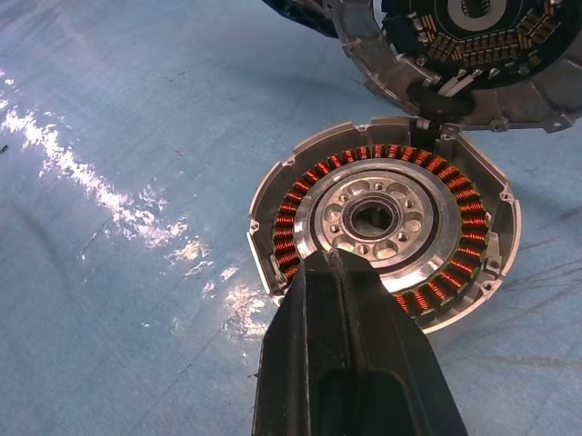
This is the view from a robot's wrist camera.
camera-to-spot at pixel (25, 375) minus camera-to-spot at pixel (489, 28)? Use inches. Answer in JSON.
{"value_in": 2.4}
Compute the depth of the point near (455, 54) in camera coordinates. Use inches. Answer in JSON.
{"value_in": 4.9}
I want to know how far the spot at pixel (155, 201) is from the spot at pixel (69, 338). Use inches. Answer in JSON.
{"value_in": 3.3}
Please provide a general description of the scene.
A round metal part containing a ring of copper-coloured wire coils and a silver centre rests on a scuffed blue surface. Another metal part with a dark circuit board is partly visible at the upper right. A dark gripper extends into view from the bottom, and light reflects off the surface on the left.
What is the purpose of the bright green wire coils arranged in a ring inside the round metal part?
The coils are copper-orange, not green.
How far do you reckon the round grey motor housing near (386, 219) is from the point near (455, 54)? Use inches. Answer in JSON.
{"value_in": 2.5}
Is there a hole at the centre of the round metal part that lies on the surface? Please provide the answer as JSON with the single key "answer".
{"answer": "yes"}
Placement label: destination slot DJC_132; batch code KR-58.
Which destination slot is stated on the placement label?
The stated destination slot is DJC_132.
